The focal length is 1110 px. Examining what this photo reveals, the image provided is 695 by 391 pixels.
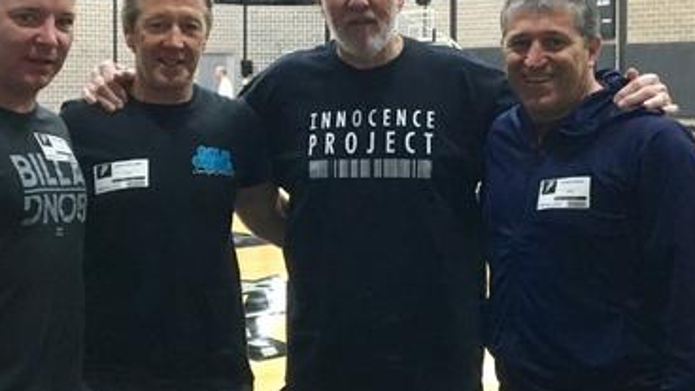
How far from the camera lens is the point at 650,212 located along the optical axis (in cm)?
228

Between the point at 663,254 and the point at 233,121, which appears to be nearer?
the point at 663,254

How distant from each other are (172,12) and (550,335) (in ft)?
3.67

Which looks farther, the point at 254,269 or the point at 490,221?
the point at 254,269

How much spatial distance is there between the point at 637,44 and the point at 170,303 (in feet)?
92.7

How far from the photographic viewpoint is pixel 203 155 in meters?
2.62

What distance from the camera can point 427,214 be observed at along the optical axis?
9.15ft

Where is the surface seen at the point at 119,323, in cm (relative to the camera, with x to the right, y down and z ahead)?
(-53, 30, 257)

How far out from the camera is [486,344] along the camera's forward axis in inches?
107

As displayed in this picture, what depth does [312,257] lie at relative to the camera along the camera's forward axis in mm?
2829

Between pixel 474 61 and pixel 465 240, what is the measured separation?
0.49 m

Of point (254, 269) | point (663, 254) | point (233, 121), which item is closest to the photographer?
point (663, 254)

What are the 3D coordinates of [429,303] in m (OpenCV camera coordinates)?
(0.21, 0.27, 2.79)

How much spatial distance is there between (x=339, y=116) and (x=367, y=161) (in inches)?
5.5

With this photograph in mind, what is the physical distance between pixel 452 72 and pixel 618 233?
0.75m

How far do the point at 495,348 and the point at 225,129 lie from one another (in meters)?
0.83

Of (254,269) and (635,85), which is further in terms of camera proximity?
(254,269)

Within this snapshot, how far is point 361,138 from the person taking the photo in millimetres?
2804

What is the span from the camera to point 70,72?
106 feet

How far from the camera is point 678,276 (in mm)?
2239

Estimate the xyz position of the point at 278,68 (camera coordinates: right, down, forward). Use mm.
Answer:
(-183, -334, 2954)

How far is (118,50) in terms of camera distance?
33559mm

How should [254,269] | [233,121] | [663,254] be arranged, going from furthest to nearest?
[254,269] > [233,121] > [663,254]
